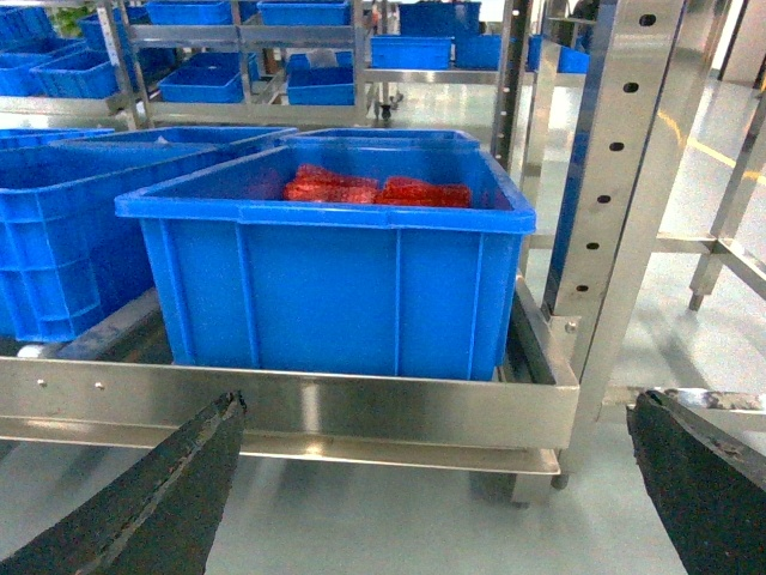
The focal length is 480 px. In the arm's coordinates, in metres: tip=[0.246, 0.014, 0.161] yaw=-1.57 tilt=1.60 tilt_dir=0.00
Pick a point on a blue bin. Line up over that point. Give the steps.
Blue bin: at (378, 290)
Spot straight below the gripper: below the picture
Error right in the picture ≈ -0.024 m
Error up in the picture ≈ 0.284 m
Picture right, in the arm's axes = (cos(yaw), sin(yaw)) = (cos(-1.57), sin(-1.57)) = (0.001, -1.000)
Picture up, in the arm's axes = (-sin(yaw), cos(yaw)) = (1.000, 0.001)
Move = error right * picture right + error up * picture up = -0.024 * (0.001, -1.000) + 0.284 * (1.000, 0.001) = (0.284, 0.024) m
Target = tip + move = (0.246, 0.014) + (0.284, 0.024) = (0.530, 0.038) m
Length of the move = sqrt(0.284^2 + 0.024^2) = 0.285 m
Lined up before moving (within 0.02 m)? 0.285 >= 0.02, so no
